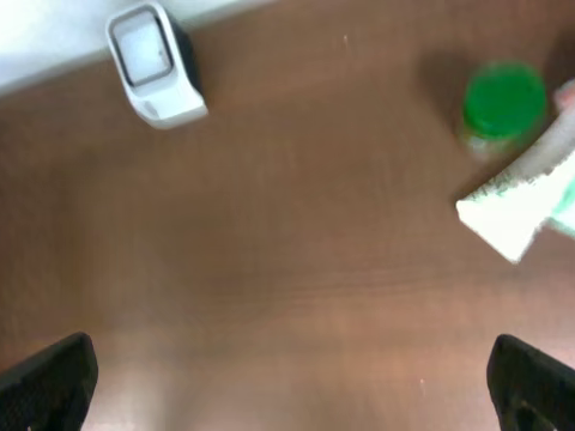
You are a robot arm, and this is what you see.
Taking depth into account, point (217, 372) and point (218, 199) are 229 millimeters apart.
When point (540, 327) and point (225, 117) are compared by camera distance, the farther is point (225, 117).
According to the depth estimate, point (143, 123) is 583 millimeters from the camera.
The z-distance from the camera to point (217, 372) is 506 millimeters.
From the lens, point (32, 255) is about 620 millimeters away.
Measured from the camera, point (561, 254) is 405 millimeters away.
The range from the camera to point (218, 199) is 532 millimeters.
